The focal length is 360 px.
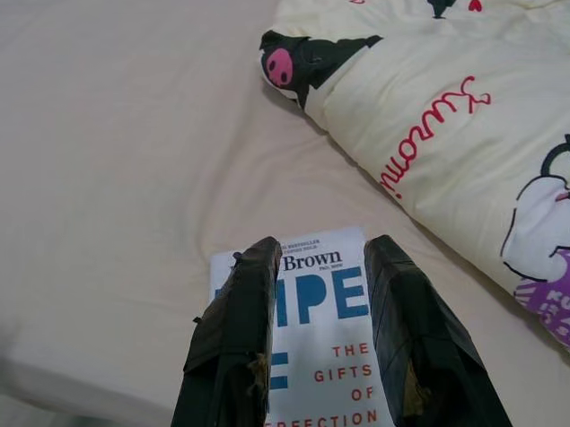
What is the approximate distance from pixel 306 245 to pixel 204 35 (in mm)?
398

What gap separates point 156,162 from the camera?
16.16 inches

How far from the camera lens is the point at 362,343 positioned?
0.27 metres

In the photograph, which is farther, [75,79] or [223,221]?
[75,79]

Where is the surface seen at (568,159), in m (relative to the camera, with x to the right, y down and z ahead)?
(0.225, -0.043, 0.282)

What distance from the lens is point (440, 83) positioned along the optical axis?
1.074 ft

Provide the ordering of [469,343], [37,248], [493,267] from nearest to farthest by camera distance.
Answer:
1. [469,343]
2. [493,267]
3. [37,248]

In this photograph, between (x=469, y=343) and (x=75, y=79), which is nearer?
(x=469, y=343)

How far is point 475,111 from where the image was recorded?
1.023ft

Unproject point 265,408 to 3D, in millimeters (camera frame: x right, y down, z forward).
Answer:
(-4, 40, 75)

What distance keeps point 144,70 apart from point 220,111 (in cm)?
14.5

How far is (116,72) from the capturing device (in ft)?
1.64

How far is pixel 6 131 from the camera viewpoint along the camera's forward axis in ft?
1.44

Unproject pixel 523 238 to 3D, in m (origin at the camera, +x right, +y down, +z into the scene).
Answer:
(0.183, 0.019, 0.273)

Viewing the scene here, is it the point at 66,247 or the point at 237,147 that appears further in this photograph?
the point at 237,147

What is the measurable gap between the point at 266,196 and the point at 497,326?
0.24 meters

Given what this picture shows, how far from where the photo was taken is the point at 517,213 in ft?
0.92

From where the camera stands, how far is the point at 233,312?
7.1cm

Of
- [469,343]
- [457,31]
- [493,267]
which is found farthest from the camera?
[457,31]

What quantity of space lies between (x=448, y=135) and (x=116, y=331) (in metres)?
0.34

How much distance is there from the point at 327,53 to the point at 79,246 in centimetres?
31.6

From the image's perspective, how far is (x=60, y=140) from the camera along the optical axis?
16.96 inches

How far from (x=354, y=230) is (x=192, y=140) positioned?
0.746ft
